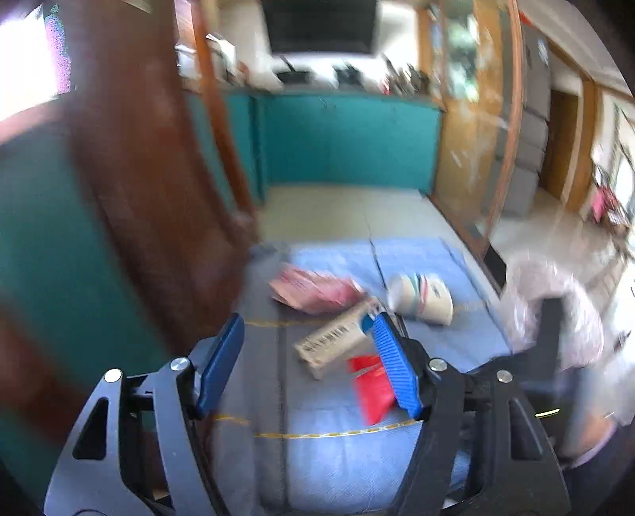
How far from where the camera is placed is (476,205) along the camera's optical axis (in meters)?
1.13

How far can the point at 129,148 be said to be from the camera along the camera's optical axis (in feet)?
0.40

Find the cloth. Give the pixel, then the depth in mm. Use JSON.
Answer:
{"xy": [337, 457], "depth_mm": 180}

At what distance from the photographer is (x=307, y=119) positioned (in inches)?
58.65

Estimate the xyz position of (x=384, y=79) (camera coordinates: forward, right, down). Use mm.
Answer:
(1596, 653, -1483)

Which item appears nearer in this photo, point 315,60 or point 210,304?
point 210,304

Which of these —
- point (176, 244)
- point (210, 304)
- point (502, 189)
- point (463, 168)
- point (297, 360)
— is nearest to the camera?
point (176, 244)

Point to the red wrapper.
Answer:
(371, 389)

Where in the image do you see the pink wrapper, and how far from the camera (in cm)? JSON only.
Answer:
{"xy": [314, 290], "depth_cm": 30.6}

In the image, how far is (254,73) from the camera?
165.3cm

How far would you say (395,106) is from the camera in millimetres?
1381

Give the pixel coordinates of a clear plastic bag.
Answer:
(582, 323)

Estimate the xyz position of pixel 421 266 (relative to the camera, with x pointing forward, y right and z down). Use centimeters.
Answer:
(41.2, 20.8, 2.1)

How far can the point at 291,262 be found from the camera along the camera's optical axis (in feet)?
1.39

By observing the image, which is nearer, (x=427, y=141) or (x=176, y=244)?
(x=176, y=244)

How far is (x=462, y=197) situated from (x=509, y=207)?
808mm

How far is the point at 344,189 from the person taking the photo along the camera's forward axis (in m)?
1.80

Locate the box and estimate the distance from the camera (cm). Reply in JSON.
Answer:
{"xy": [337, 341], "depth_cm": 27.8}

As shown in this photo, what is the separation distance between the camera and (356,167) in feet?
5.49

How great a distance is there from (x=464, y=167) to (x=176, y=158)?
1578 millimetres

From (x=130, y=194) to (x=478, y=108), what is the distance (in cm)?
159.0

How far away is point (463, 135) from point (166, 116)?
1.62 m
